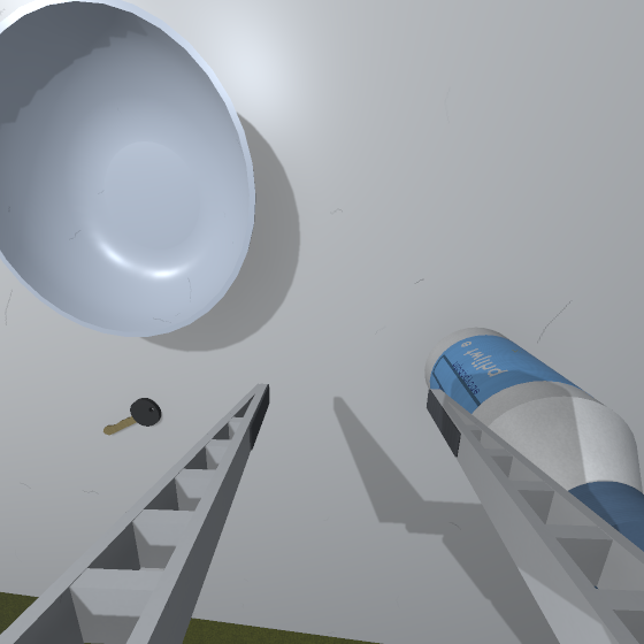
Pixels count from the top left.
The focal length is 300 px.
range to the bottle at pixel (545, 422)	10.5cm
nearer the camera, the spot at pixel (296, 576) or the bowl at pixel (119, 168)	The bowl at pixel (119, 168)
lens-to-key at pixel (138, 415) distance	23.2cm
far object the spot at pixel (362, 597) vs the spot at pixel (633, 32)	The spot at pixel (362, 597)
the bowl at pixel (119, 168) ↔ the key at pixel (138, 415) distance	17.3cm
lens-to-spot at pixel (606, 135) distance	15.4cm
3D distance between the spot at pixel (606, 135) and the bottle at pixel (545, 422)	15.5cm
